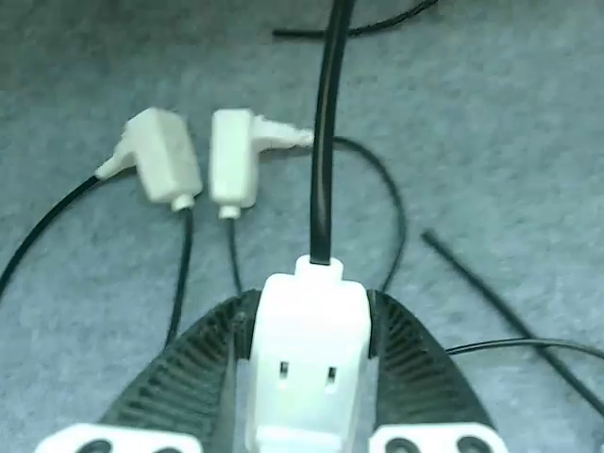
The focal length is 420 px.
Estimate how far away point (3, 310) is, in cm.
29.6
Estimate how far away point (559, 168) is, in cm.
22.4
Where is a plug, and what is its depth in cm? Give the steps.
Pixel: (156, 145)
Endpoints: (144, 190), (178, 115)
Span in pixels = sqrt((178 - 144)^2 + (190 - 115)^2) = 82 px
Actual span: about 4.9 cm
Distance from the camera = focal length * actual span / span in pixels = 420 * 4.9 / 82 = 25.1 cm
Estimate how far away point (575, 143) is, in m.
0.223
